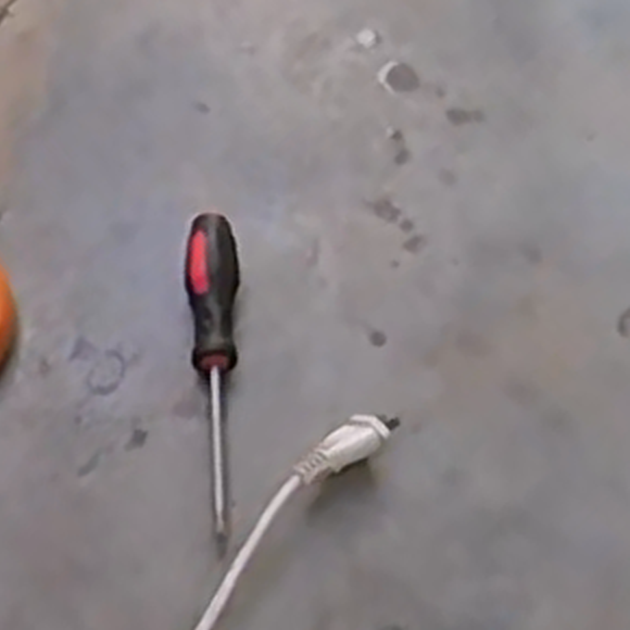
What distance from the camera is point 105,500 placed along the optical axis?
1.999 feet

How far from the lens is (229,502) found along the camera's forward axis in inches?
24.19

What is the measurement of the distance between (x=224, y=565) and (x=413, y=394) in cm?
13.9

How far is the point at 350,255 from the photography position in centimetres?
71.0

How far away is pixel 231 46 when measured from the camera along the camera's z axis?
2.682 feet

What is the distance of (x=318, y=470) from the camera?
60.0cm

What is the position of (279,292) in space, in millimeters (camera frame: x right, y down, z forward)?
(-21, -13, 699)

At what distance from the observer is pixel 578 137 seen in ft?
2.548

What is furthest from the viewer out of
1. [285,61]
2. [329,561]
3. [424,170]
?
[285,61]

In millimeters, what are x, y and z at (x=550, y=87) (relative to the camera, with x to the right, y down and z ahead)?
(158, -152, 804)

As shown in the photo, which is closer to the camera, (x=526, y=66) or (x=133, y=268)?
(x=133, y=268)

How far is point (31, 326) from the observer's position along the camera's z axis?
0.673 meters

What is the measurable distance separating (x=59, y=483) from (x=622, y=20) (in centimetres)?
52.5

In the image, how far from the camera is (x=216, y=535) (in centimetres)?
60.1

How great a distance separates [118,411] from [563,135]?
339mm

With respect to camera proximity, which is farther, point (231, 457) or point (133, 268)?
point (133, 268)

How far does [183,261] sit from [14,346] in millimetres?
107

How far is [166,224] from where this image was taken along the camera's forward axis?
2.385ft

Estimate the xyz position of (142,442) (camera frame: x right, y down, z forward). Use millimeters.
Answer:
(-89, 65, 632)

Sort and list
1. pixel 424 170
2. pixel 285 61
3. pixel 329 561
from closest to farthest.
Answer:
1. pixel 329 561
2. pixel 424 170
3. pixel 285 61

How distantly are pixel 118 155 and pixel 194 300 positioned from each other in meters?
0.141

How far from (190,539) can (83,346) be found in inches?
5.22
